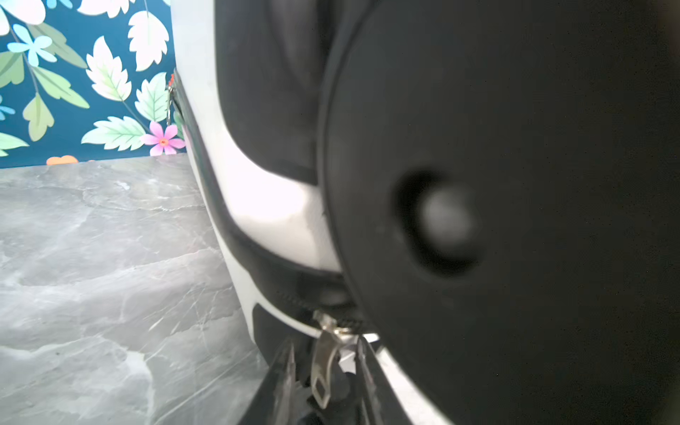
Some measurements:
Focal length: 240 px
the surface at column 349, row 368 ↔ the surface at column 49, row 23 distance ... 0.474 m.
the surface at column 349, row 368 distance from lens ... 0.104 m.
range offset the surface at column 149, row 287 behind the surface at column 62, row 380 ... 0.056 m.
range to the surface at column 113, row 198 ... 0.287 m.
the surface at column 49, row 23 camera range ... 0.282 m.
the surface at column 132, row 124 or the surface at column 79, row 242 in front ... The surface at column 79, row 242.
